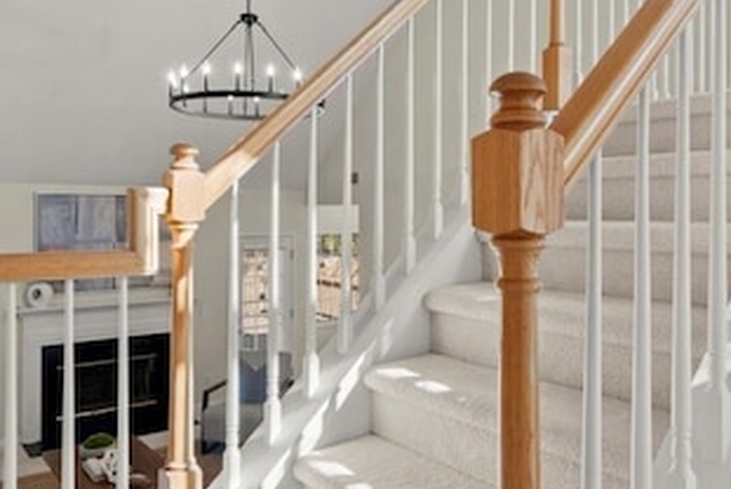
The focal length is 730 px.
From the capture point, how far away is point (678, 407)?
1.15 meters

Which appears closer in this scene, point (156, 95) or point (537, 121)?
point (537, 121)

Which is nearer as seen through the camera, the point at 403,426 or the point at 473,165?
the point at 473,165

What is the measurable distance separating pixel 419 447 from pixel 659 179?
41.5 inches

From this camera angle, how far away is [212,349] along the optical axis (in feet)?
25.9

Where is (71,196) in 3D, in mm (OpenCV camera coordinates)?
(-2810, -470, 7100)

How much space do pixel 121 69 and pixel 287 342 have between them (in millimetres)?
3129

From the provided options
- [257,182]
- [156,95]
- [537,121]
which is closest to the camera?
[537,121]

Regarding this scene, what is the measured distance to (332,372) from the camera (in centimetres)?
217

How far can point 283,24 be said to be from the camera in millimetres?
6140

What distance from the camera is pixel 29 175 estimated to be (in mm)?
6743

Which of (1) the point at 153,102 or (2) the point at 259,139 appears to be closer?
(2) the point at 259,139

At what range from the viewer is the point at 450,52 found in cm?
637

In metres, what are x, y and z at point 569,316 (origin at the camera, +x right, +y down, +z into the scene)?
(0.54, 0.19, 1.90)

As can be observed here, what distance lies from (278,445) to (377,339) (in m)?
0.45

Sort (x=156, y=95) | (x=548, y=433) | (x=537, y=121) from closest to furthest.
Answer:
(x=537, y=121) < (x=548, y=433) < (x=156, y=95)

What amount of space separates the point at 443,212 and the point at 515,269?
1.77m

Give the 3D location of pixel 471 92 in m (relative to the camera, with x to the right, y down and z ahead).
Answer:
(0.87, -1.24, 5.86)

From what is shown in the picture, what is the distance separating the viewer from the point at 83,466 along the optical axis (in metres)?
5.04

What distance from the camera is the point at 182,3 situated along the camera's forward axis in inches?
220

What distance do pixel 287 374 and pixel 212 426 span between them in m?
0.72

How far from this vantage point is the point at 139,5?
546 cm

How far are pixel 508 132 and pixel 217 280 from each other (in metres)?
7.37
